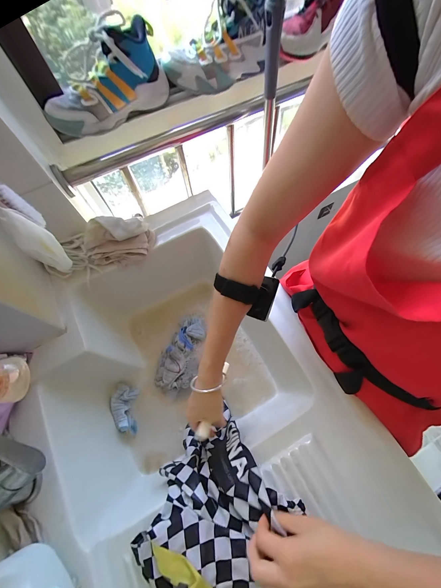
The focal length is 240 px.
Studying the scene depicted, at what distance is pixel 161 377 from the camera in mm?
589

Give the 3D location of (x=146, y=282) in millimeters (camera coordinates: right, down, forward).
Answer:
(-181, -23, 596)

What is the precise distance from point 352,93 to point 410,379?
280 mm

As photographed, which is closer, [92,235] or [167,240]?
[92,235]

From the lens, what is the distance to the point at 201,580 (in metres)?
0.279

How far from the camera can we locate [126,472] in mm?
486

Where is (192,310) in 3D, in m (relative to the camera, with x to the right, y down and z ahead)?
(-0.075, 0.052, 0.669)

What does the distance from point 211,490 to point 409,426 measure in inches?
12.26

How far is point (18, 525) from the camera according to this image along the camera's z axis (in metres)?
0.345

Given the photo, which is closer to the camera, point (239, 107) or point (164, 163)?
point (239, 107)

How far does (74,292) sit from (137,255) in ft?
0.498

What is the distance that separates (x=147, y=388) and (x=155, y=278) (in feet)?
0.901

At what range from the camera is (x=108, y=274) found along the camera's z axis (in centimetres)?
54.4

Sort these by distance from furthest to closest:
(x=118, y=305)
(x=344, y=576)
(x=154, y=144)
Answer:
(x=118, y=305)
(x=154, y=144)
(x=344, y=576)

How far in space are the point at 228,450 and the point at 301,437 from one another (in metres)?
0.122

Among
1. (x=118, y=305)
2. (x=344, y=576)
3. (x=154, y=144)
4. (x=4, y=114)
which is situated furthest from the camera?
(x=118, y=305)

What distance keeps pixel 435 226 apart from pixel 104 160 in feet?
1.777

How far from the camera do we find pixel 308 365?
1.372 feet

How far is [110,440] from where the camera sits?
0.502m

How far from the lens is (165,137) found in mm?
529

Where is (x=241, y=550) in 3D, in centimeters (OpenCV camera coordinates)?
(2.9, 35.1, 30.3)

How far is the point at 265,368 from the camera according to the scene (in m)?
0.582

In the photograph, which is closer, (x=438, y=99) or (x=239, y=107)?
(x=438, y=99)
